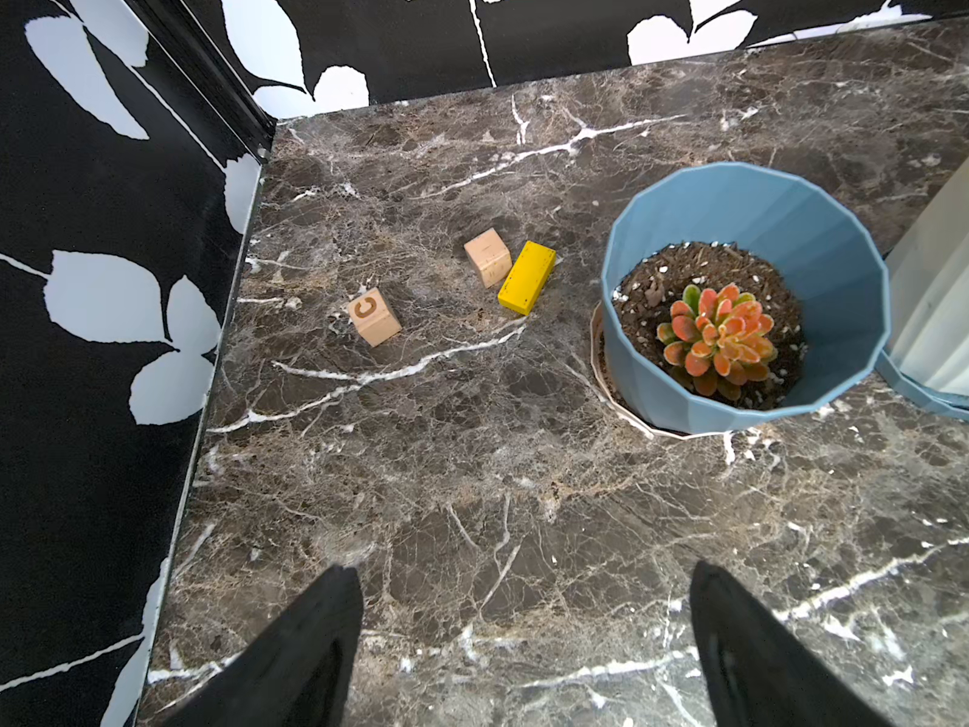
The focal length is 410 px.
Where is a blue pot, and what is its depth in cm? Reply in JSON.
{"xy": [746, 206], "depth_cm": 24.9}
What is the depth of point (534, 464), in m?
0.307
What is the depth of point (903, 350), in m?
0.275
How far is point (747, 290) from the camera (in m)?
0.261
